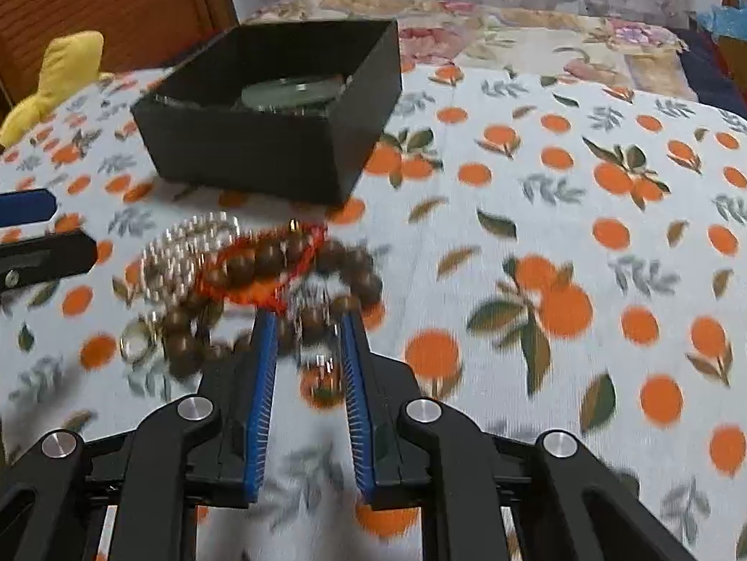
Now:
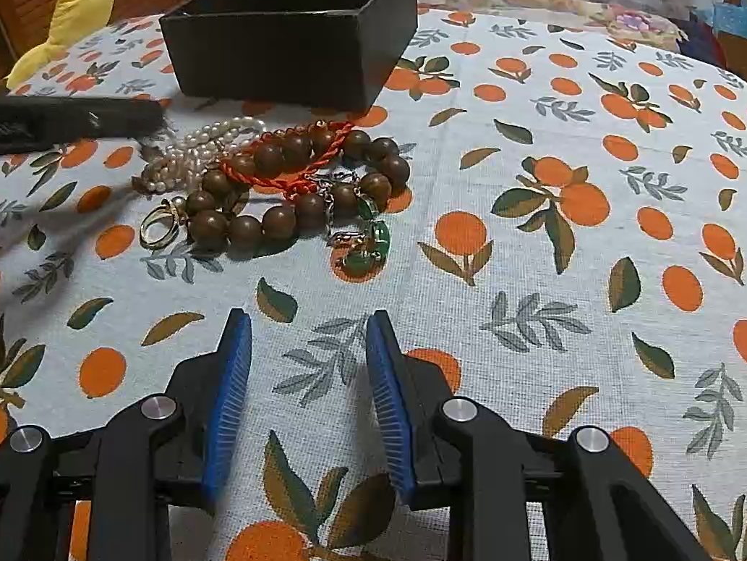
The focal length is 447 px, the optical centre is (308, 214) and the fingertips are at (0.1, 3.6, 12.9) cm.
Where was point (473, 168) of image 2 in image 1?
[450, 275]
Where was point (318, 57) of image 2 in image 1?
[290, 155]
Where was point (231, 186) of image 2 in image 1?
[205, 301]
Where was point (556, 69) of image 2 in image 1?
[548, 135]
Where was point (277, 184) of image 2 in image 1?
[249, 300]
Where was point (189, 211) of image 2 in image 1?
[164, 331]
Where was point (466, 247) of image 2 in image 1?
[436, 370]
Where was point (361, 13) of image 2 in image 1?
[331, 111]
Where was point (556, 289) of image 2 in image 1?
[526, 414]
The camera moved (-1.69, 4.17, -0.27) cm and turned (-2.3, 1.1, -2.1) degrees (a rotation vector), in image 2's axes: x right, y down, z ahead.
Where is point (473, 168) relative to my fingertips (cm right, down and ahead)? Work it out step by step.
Same point in image 1: (450, 275)
Lens distortion: small
With the camera's turn undone = (450, 275) rotated by (2.3, -1.1, 2.1) degrees = (438, 261)
Disparity in y = 261 - 168 = 93 px
Pixels from centre = 261 - 214 = 47 px
Depth = (focal length * move down - pixels from centre * move ahead) / disparity = (447 * 4.17 - 47 * (-0.27)) / 93 = (1863.99 - (-12.69)) / 93 = 1876.68 / 93 = 20.2 cm
Right of the camera ~ 7.8 cm
Down from the camera ~ -2.2 cm
Offset = (right, down, depth) - fingertips = (7.8, -2.2, 20.2) - (0.1, 3.6, 12.9) = (7.7, -5.8, 7.3) cm
Between the fingers? no
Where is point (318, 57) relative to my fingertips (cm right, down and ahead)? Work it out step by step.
Same point in image 1: (290, 155)
Lens distortion: too large to triangulate
Estimated depth ~ 21.8 cm
Right of the camera ~ 0.5 cm
Down from the camera ~ -8.0 cm
Offset = (right, down, depth) - fingertips = (0.5, -8.0, 21.8) - (0.1, 3.6, 12.9) = (0.4, -11.6, 8.9) cm
Between the fingers? no
